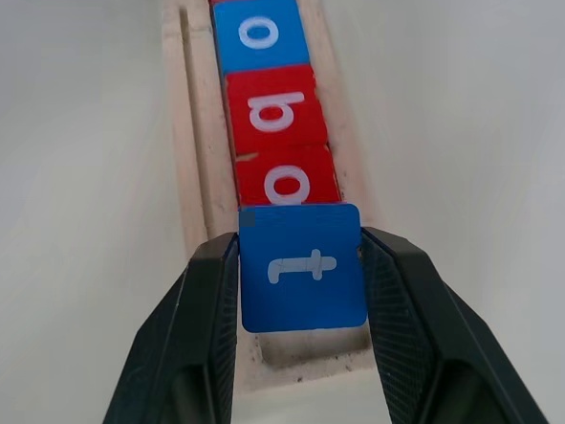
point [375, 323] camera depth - 9 centimetres
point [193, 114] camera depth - 13 centimetres
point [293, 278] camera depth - 9 centimetres
